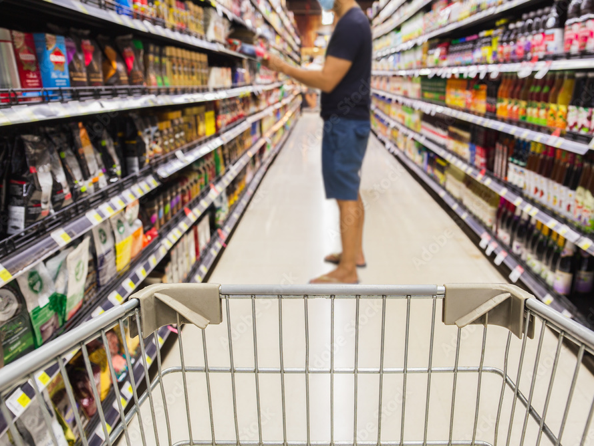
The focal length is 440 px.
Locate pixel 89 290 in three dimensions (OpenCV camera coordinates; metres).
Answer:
(-0.78, 0.25, 1.63)

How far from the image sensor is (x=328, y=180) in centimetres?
283

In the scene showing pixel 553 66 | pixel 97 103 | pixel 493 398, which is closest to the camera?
pixel 97 103

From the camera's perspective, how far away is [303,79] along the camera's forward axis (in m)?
2.75

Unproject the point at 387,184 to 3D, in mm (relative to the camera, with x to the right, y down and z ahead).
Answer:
(1139, -481, 5580)

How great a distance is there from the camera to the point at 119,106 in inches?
64.7

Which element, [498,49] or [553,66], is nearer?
[553,66]

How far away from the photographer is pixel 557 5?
252 centimetres

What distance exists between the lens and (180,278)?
2.54m

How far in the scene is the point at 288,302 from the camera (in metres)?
2.58

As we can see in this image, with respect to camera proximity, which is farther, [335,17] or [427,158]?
[427,158]

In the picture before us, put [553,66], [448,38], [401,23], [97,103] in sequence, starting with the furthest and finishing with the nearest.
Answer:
[401,23], [448,38], [553,66], [97,103]

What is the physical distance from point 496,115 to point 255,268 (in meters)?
2.09

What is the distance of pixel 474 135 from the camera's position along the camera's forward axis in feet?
12.7

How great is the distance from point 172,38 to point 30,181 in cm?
125

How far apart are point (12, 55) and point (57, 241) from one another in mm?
546

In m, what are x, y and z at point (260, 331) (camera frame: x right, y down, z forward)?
(-0.19, 0.57, 2.29)

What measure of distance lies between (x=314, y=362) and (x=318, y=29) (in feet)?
56.6

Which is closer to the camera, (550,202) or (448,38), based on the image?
(550,202)

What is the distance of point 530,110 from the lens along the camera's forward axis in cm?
278

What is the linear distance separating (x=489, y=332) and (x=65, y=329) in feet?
6.38

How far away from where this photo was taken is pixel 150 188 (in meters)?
1.98

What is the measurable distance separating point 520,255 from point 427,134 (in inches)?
111
